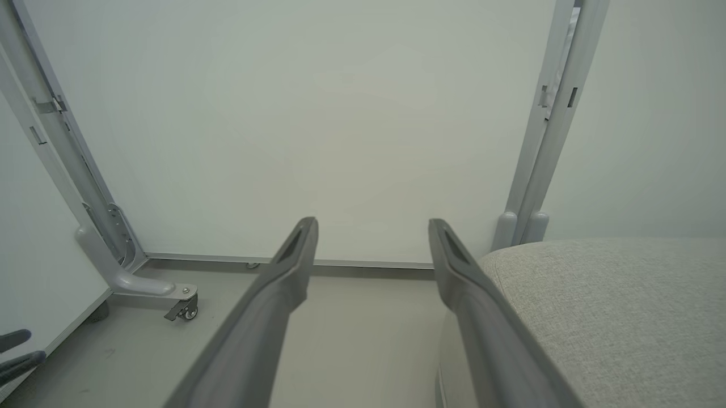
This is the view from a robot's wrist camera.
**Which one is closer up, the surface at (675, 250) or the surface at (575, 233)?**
the surface at (675, 250)

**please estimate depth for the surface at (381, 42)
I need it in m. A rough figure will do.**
roughly 0.47 m

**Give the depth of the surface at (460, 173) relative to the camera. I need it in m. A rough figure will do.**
roughly 0.57 m

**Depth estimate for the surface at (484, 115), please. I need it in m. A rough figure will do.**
roughly 0.52 m

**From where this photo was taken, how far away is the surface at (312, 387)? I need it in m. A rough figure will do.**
roughly 0.52 m

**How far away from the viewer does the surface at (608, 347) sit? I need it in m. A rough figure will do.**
roughly 0.22 m

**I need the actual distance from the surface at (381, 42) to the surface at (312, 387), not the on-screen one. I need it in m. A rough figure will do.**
roughly 0.64 m

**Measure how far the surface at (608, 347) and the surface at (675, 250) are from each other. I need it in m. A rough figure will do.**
roughly 0.20 m

